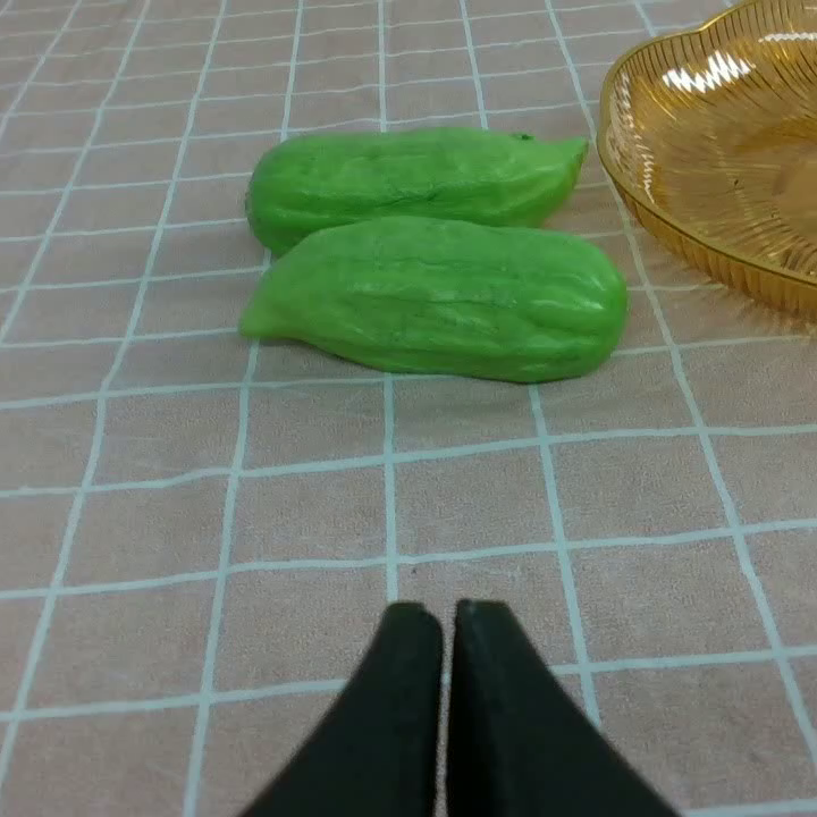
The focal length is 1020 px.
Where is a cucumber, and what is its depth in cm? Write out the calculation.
Position in the image: (430, 296)
Edges: (260, 282), (626, 312)
Size in the image = √((626 − 260)² + (312 − 282)²) = 367 px
Real size ≈ 12.3 cm
Distance = focal length × real size / size in the image = 1020 × 12.3 / 367 = 34.2 cm
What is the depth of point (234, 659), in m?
0.264
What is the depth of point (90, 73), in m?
0.557
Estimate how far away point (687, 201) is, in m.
0.400
